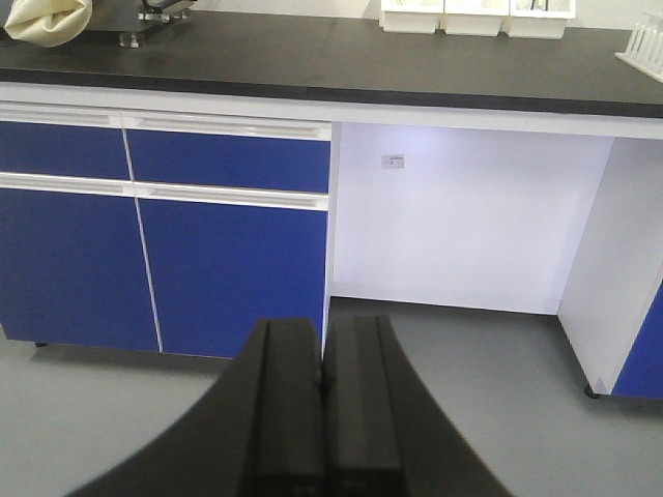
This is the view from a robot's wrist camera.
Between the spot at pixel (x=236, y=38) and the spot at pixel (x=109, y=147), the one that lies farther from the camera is the spot at pixel (x=236, y=38).
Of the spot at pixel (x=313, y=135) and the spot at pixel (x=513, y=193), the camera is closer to the spot at pixel (x=313, y=135).
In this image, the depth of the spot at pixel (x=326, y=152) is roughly 94.1 cm.
